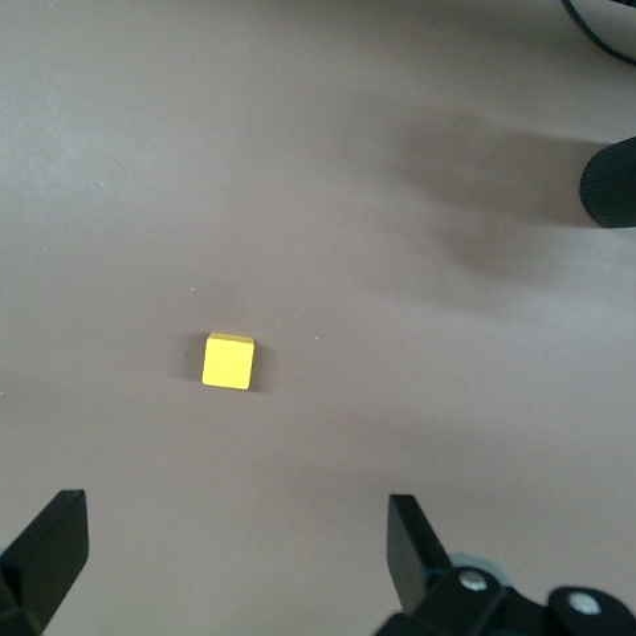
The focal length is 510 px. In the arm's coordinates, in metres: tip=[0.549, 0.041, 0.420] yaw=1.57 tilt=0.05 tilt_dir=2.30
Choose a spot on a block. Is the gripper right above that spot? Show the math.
Block: at (229, 359)
Spot straight below the gripper: (248, 348)
Error right in the image ≈ -0.020 m
Error up in the image ≈ -0.012 m
Image right, in the arm's axes = (cos(yaw), sin(yaw)) = (cos(1.57), sin(1.57)) = (0.001, 1.000)
Image up, in the arm's axes = (-sin(yaw), cos(yaw)) = (-1.000, 0.001)
Move = error right * image right + error up * image up = -0.020 * (0.001, 1.000) + (-0.012) * (-1.000, 0.001) = (0.012, -0.020) m
New position = tip + move = (0.549, 0.041) + (0.012, -0.020) = (0.561, 0.021) m
Distance to move = sqrt(0.012^2 + (-0.020)^2) = 0.023 m
Lined up (within 0.02 m)? 0.023 >= 0.02, so no
